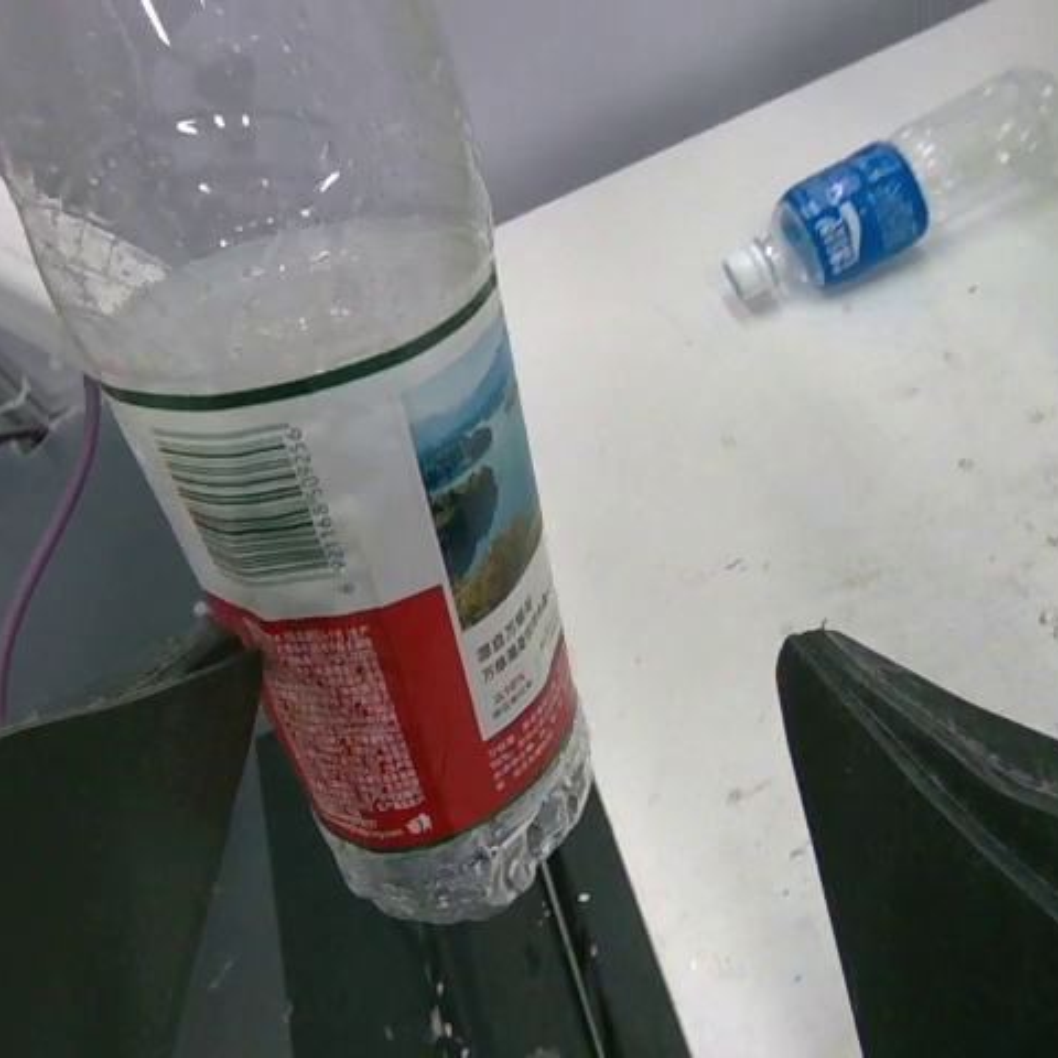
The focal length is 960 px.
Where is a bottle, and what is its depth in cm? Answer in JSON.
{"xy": [241, 166], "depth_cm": 10.7}
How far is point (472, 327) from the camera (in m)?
0.126
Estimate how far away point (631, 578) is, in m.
0.522
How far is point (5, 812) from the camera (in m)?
0.078
